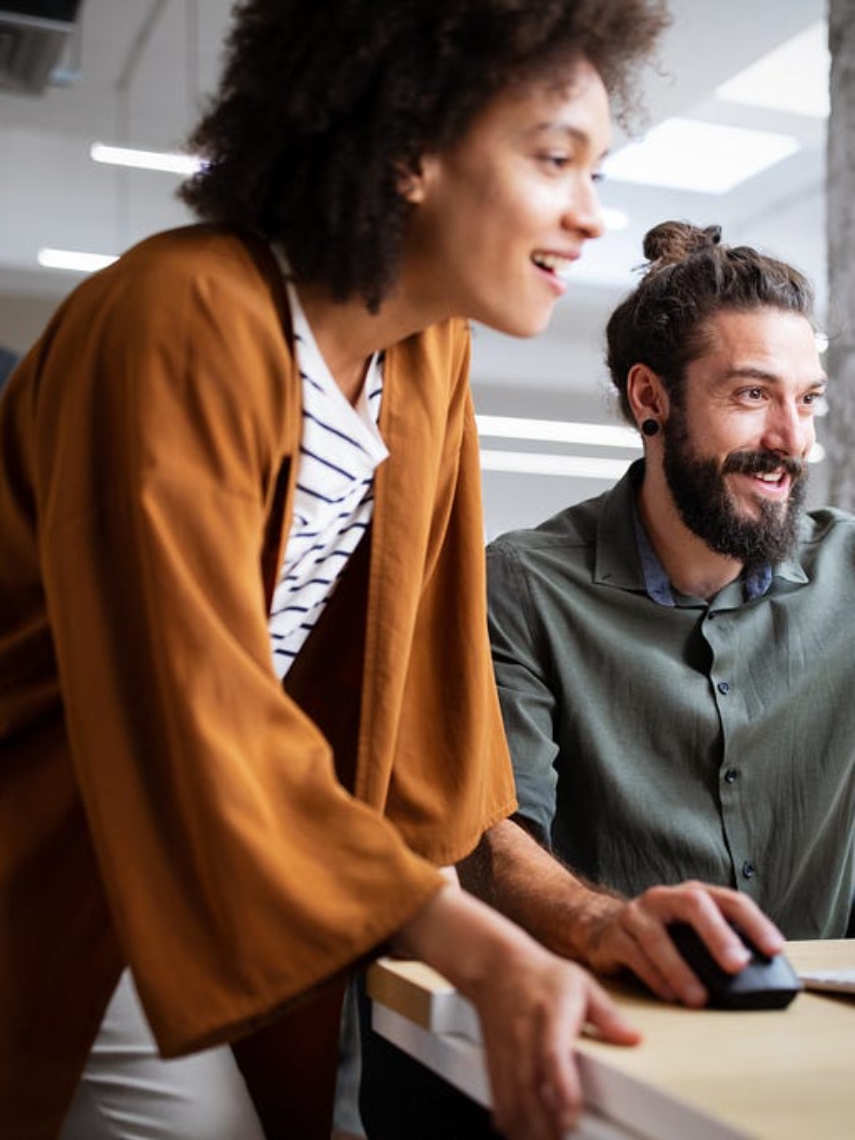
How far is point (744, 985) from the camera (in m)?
0.85
